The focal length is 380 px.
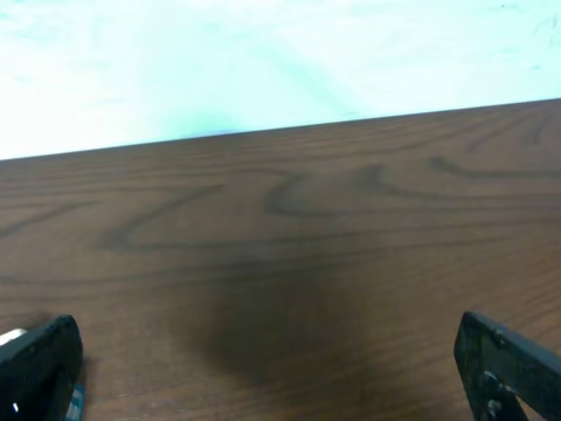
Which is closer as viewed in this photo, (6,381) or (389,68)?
(6,381)

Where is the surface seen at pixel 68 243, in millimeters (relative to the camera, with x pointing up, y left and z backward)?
(-27, 169, -292)

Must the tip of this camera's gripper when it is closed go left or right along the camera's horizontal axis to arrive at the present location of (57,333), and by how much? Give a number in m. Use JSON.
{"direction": "left", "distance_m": 0.046}

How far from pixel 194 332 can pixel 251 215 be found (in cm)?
10.8

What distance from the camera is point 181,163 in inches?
13.82

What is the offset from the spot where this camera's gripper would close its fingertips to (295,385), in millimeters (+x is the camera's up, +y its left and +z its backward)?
(-78, -14, -150)

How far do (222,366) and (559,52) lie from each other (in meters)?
0.430

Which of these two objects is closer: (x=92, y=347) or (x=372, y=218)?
(x=92, y=347)

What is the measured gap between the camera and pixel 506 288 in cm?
30.0

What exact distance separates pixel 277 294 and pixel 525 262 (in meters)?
0.204

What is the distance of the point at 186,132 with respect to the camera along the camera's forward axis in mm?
357

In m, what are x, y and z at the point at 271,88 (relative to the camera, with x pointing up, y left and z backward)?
(0.110, 0.008, -0.341)

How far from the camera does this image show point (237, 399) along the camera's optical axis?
0.776 ft

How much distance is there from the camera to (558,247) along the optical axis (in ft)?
1.074

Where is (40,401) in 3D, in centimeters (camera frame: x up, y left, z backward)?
(-4.2, 5.3, -8.0)

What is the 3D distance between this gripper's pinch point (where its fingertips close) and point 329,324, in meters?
0.186

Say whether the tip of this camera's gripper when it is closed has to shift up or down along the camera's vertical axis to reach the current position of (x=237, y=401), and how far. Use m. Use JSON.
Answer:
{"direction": "down", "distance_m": 0.085}

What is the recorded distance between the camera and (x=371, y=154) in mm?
376

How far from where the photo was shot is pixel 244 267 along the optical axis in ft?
0.959

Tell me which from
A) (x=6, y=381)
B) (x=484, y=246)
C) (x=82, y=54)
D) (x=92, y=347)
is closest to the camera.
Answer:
(x=6, y=381)

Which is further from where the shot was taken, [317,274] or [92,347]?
[317,274]

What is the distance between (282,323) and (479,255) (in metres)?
0.173

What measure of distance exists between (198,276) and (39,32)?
208mm

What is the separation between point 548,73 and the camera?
1.330ft

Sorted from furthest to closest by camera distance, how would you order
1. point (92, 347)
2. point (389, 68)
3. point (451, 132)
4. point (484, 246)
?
1. point (451, 132)
2. point (389, 68)
3. point (484, 246)
4. point (92, 347)

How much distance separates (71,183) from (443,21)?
1.154 ft

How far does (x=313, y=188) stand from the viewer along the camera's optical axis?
345mm
